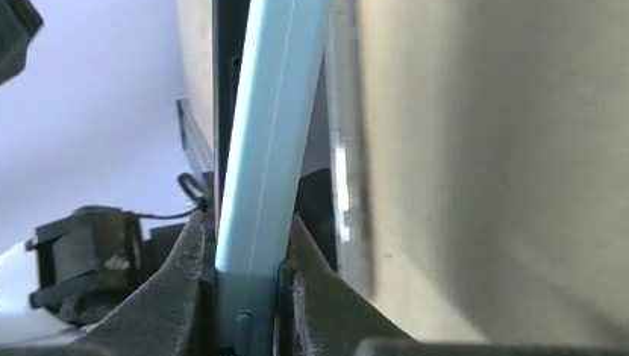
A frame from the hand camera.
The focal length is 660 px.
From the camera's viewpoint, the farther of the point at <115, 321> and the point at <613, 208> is the point at <613, 208>.
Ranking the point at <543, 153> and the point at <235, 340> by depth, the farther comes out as the point at <543, 153>.
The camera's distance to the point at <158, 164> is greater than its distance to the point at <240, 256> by 27 in.
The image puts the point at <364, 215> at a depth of 9 in.
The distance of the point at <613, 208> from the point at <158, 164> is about 28 in.
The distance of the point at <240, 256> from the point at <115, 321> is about 1 in.
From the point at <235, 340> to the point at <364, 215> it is 6 in.
